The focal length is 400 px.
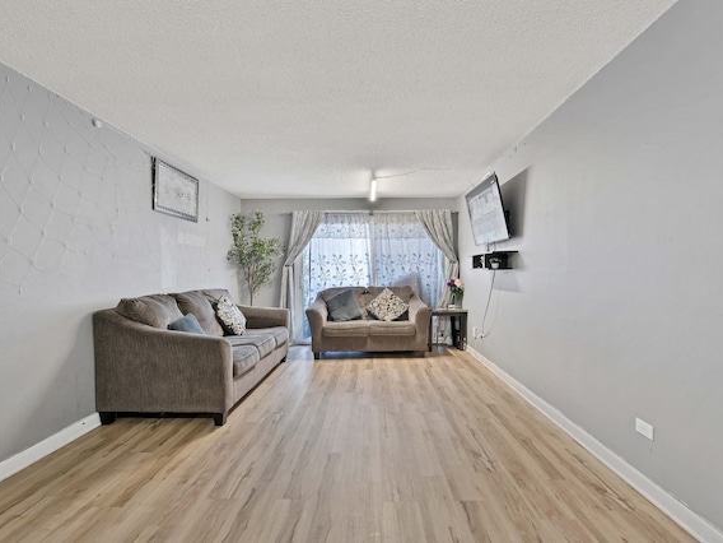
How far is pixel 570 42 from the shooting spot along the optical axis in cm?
218

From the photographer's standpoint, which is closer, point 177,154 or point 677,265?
point 677,265

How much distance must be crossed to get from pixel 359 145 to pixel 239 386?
98.3 inches

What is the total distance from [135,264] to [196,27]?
2314mm

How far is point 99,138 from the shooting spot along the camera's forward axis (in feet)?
10.5

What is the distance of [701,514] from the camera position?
169 cm

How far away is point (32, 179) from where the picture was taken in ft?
8.28

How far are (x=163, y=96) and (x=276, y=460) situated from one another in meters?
2.58

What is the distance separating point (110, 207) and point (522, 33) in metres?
3.23

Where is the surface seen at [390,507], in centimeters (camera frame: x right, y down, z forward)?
(14, 115, 194)

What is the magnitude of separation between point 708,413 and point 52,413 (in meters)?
3.66

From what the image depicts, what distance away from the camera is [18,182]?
243cm

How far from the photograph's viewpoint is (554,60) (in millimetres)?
2367

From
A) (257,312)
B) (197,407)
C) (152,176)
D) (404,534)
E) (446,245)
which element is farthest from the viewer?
(446,245)

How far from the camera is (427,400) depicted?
3549mm

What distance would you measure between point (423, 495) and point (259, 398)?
6.93ft

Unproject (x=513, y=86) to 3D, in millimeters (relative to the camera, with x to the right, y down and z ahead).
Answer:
(1031, -1254, 2694)

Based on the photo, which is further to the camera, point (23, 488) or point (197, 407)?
point (197, 407)

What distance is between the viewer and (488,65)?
2423 mm

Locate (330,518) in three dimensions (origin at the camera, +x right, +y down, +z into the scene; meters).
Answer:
(-0.15, 1.15, 1.86)

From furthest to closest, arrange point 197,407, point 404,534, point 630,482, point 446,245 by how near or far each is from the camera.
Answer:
point 446,245 > point 197,407 > point 630,482 > point 404,534

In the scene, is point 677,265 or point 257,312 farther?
point 257,312

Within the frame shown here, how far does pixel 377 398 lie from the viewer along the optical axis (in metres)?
3.65
